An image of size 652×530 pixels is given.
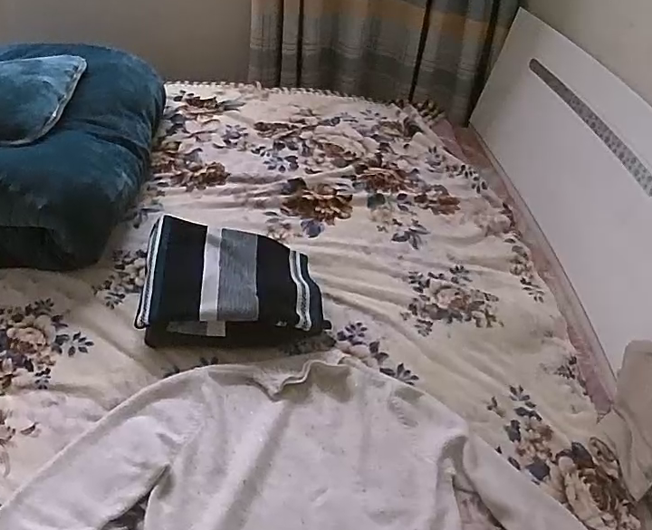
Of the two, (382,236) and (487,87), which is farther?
(487,87)

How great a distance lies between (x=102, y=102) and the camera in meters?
1.223

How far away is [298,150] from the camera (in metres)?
1.480

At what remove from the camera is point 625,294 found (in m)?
1.144

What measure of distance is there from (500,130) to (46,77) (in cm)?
135.9

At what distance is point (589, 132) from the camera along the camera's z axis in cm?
134.7

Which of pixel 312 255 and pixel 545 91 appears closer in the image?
pixel 312 255

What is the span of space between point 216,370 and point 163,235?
278 mm

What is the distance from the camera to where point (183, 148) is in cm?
141.4

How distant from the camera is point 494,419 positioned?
0.956 metres

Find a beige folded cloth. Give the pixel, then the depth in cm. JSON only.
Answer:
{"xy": [649, 411], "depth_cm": 93.7}

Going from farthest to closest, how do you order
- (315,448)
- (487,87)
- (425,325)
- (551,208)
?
(487,87) → (551,208) → (425,325) → (315,448)

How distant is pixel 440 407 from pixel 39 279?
80.4 centimetres

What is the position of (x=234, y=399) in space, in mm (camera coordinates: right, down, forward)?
(-145, 218, 876)

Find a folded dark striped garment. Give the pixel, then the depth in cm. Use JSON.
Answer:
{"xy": [230, 293], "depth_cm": 95.3}

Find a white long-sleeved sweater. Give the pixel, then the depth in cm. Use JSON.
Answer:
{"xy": [288, 511], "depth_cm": 74.3}

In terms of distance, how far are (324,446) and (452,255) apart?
0.604 meters

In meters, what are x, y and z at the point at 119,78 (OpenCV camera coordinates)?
(-0.494, -0.500, 1.320)

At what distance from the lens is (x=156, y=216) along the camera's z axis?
1191mm

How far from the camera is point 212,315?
0.919m
